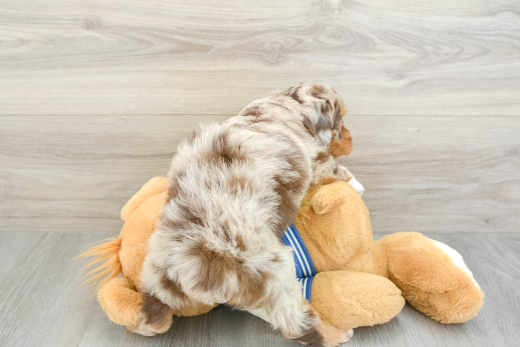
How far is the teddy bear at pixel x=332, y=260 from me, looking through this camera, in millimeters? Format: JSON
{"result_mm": 519}
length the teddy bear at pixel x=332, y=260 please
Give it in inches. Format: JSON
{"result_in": 18.7}
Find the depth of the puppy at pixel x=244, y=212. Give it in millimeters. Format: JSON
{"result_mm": 434}
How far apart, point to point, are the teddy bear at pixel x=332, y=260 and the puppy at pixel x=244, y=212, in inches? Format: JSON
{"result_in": 5.8}
